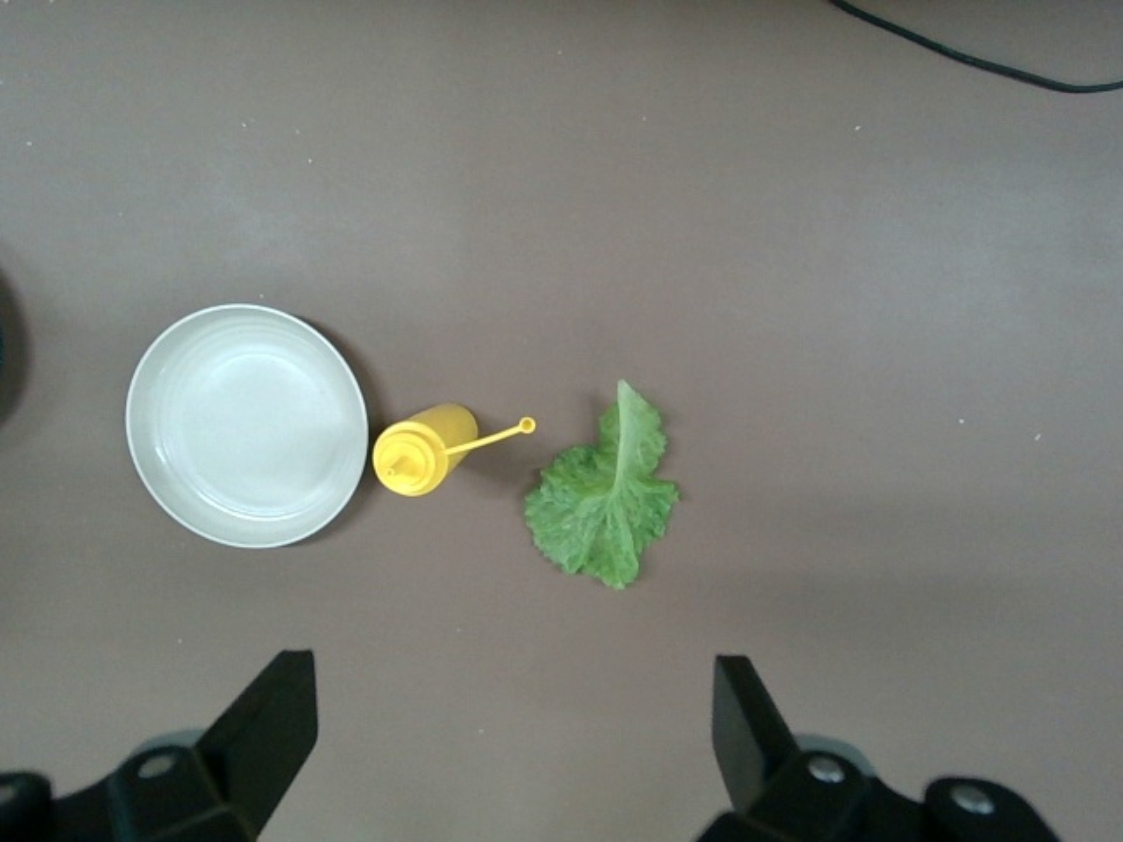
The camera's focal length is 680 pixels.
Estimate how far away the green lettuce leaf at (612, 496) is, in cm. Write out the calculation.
True span ≈ 13.6 cm
Edges: (556, 562), (663, 438)
Span in pixels = √((663 − 556)² + (562 − 438)²) = 164 px
Depth = focal length × true span ÷ span in pixels = 680 × 13.6 ÷ 164 = 56.4 cm
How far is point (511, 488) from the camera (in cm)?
57.0
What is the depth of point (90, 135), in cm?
54.3
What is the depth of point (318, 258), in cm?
55.0
